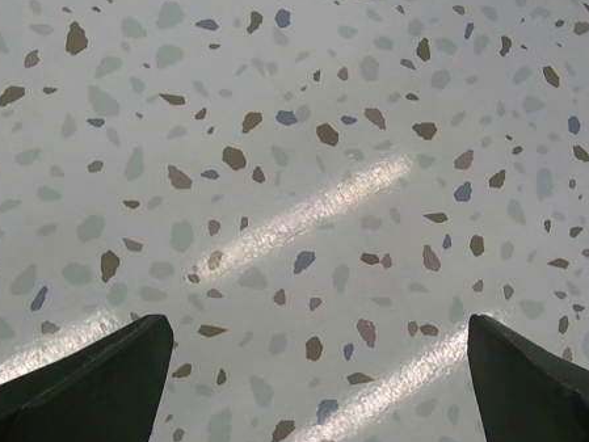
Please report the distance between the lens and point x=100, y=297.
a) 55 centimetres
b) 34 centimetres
b) 34 centimetres
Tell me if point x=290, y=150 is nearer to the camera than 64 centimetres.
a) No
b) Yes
b) Yes
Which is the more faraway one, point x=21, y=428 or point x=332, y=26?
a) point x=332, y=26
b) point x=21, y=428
a) point x=332, y=26
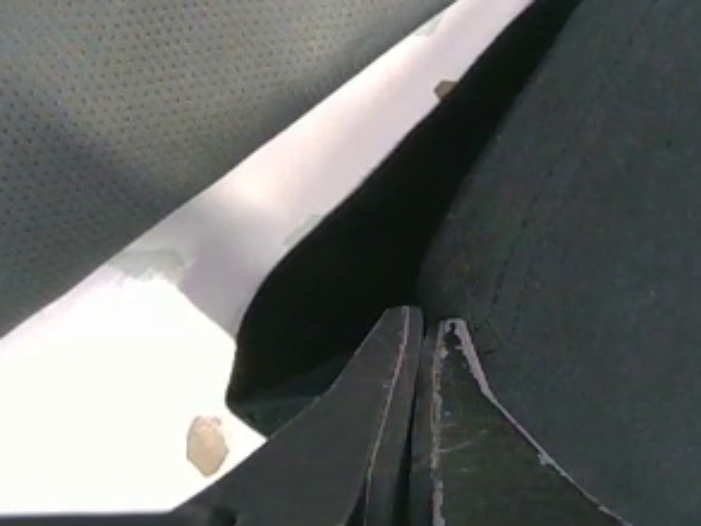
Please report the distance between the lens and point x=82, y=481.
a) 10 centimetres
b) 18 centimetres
b) 18 centimetres
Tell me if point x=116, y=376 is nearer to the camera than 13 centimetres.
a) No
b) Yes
a) No
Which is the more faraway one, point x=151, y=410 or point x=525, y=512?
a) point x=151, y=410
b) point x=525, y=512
a) point x=151, y=410
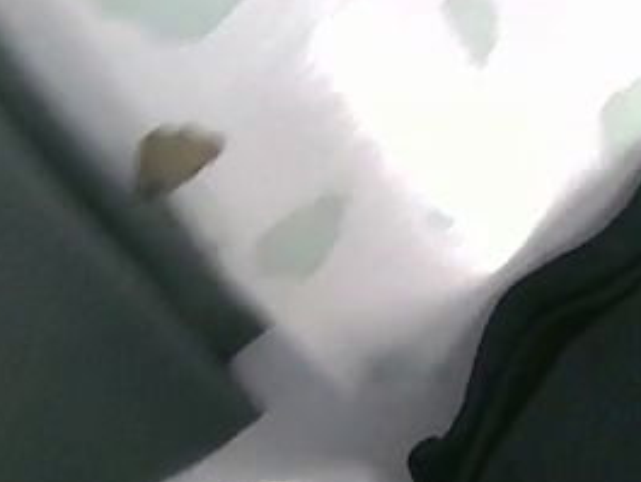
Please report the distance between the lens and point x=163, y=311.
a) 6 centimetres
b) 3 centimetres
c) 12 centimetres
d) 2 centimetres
c) 12 centimetres
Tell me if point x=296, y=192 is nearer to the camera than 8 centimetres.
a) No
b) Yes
a) No
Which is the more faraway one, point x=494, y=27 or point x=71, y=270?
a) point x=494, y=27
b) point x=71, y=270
a) point x=494, y=27
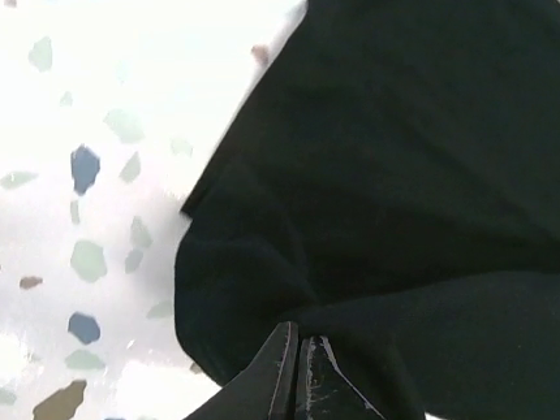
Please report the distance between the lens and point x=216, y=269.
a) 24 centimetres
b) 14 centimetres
a) 24 centimetres
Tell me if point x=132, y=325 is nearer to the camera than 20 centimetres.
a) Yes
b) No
b) No
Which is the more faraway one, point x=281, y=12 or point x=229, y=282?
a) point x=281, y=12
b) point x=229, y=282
a) point x=281, y=12
